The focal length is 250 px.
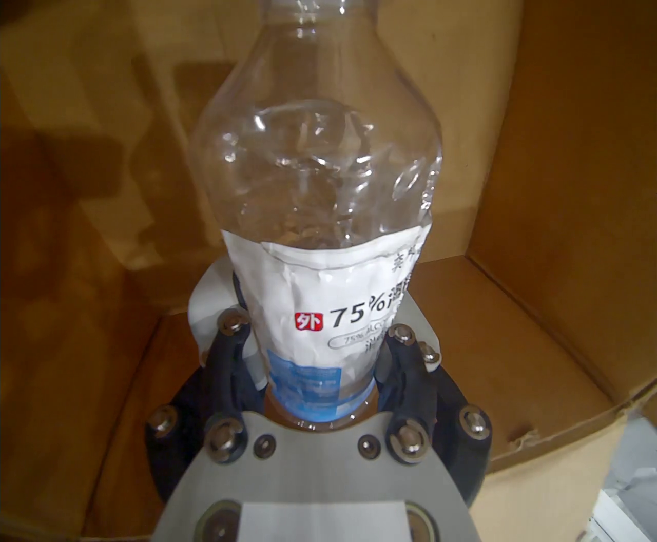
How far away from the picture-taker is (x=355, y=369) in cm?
9.0

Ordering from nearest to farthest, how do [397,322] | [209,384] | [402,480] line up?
[402,480], [209,384], [397,322]

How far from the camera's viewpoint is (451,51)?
0.14 metres

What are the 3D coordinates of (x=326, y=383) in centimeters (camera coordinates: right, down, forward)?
(0.3, 4.0, 8.9)

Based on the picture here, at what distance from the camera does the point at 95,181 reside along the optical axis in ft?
0.49

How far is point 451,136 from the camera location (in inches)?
6.87

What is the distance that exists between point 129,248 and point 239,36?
0.16 meters

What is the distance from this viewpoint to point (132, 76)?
126 mm

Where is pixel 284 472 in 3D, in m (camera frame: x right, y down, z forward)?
(-0.008, 0.045, 0.053)

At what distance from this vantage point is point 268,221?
6.0 cm

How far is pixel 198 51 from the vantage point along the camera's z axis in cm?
12.9

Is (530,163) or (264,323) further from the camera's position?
(530,163)

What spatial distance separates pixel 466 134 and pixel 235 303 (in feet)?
0.66

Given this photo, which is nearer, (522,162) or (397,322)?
(397,322)

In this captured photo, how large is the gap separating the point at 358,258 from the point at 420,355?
0.05 metres

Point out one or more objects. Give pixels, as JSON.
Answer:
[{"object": "clear plastic bottle", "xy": [313, 169]}]

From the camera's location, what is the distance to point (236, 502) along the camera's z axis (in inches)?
1.94

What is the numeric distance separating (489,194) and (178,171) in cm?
24.5
